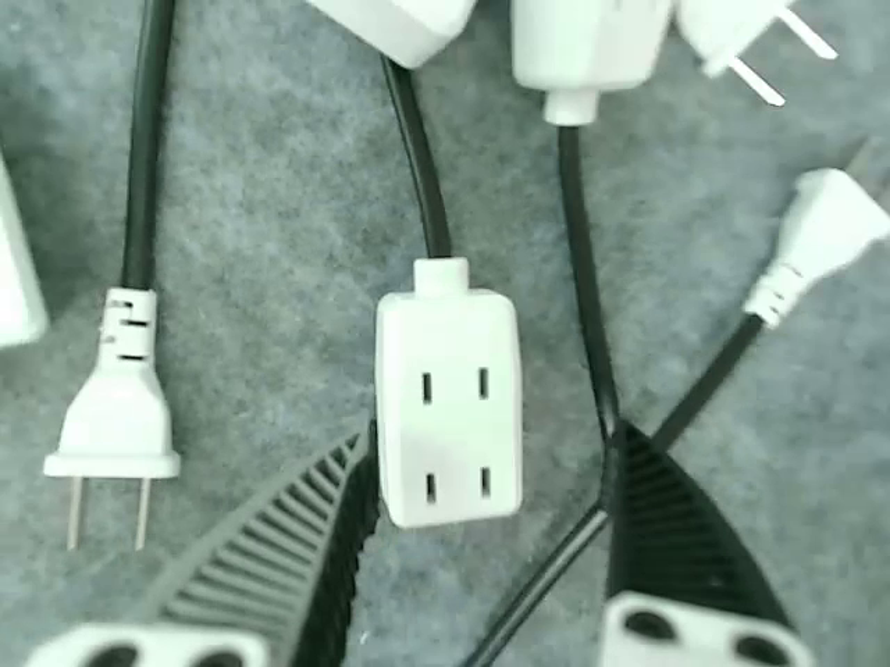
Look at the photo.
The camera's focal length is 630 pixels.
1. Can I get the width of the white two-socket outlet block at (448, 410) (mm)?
A gripper closing on the white two-socket outlet block at (448, 410) needs an opening of about 32 millimetres.
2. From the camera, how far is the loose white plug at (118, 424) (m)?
From the viewpoint of this photo, the loose white plug at (118, 424) is 0.127 metres away.
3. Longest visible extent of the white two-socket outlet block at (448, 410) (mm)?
The longest side of the white two-socket outlet block at (448, 410) is approximately 57 millimetres.
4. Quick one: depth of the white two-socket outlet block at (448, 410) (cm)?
Looking through the camera, the white two-socket outlet block at (448, 410) is about 13.3 centimetres away.
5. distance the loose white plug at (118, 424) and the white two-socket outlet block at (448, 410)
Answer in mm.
As the crow flies, the loose white plug at (118, 424) to the white two-socket outlet block at (448, 410) is 67 millimetres.
